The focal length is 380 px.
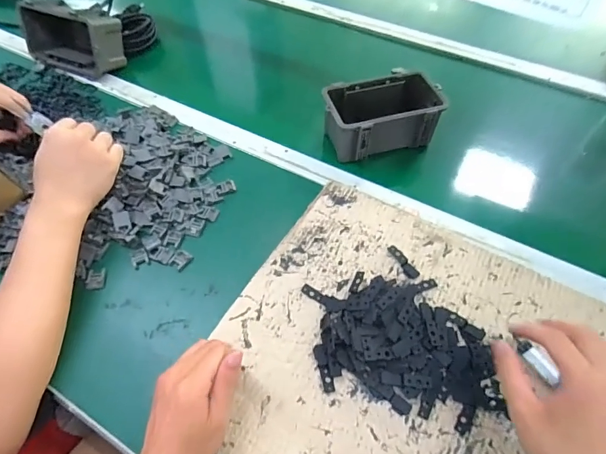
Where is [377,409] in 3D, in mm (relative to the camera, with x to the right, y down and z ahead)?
(77, 189, 388)

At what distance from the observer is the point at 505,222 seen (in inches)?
58.05

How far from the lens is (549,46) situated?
2.747 ft

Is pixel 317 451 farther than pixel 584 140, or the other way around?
pixel 584 140

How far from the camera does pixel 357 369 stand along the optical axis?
391 mm

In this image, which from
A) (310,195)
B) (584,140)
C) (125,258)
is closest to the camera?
(125,258)

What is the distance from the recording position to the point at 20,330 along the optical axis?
1.278ft

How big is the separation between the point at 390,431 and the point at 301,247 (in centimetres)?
23.5

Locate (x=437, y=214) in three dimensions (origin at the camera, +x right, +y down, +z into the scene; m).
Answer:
(0.190, -0.017, 0.531)

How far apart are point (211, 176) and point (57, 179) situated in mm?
197

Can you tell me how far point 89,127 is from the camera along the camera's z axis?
508 millimetres

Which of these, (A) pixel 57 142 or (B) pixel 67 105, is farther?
(B) pixel 67 105

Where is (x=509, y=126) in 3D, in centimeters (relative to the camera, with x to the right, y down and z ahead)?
(70.1, -34.0, 127.5)

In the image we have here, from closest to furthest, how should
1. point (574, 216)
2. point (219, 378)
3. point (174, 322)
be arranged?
point (219, 378), point (174, 322), point (574, 216)

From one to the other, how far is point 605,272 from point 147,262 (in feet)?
4.423

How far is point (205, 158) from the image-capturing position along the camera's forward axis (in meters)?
0.589

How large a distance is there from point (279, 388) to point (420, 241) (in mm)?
262

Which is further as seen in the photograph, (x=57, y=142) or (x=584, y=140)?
(x=584, y=140)

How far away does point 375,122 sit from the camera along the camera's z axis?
1.748 feet

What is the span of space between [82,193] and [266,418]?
0.342 metres

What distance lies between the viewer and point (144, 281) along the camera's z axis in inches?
18.94

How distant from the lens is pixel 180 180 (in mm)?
556

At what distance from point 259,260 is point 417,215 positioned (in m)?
0.232
